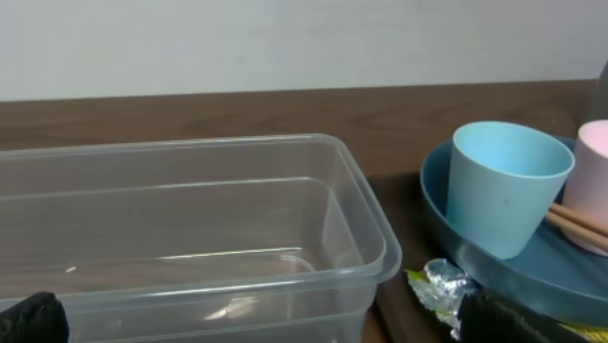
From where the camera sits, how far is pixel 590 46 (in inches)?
25.73

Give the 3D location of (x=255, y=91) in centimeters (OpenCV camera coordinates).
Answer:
(-6.9, -11.0, 60.6)

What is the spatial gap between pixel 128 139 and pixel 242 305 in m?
0.35

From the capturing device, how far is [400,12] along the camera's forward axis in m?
0.58

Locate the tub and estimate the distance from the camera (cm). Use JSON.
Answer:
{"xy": [94, 240], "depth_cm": 31.0}

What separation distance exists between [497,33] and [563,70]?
0.13m

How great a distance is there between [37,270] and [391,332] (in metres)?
0.26

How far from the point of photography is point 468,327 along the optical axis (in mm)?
100

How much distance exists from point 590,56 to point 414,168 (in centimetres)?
39.3

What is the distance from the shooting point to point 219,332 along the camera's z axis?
212 millimetres

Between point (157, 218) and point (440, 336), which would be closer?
point (440, 336)

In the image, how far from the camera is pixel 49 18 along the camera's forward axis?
1.672 ft

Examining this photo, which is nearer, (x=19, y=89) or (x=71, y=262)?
(x=71, y=262)

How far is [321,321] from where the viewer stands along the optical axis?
0.22m

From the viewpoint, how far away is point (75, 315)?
0.600 ft

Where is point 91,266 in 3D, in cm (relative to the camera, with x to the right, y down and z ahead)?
(-15.9, 7.1, 31.8)

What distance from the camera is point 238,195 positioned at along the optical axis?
0.31 m

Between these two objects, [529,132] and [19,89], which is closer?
[529,132]
